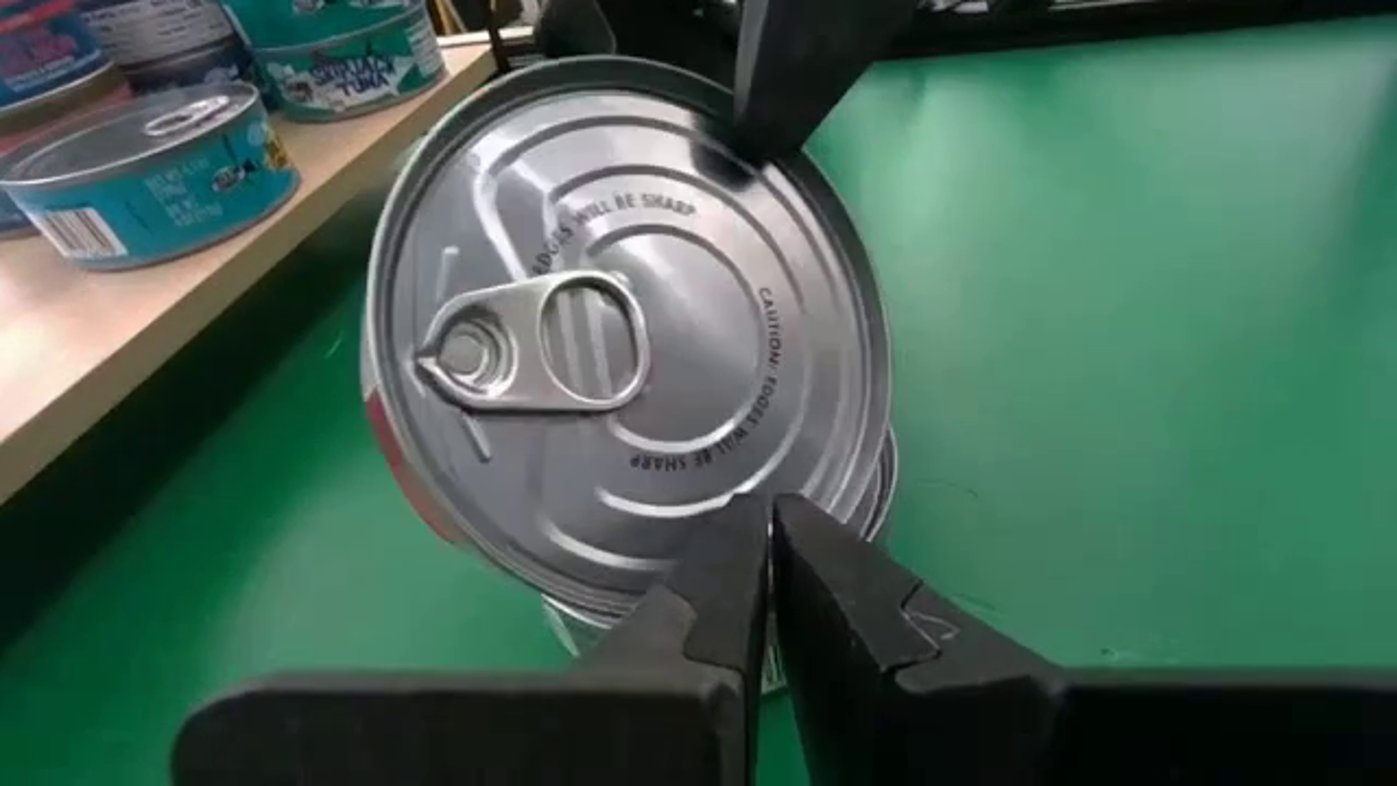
### What's the actual width across the lid at <627, 335>?
[A] 26 mm
[B] 48 mm
[C] 86 mm
[C] 86 mm

### What's the z-distance of the tin at <51, 51> from the camera?
[A] 259 mm
[B] 136 mm
[A] 259 mm

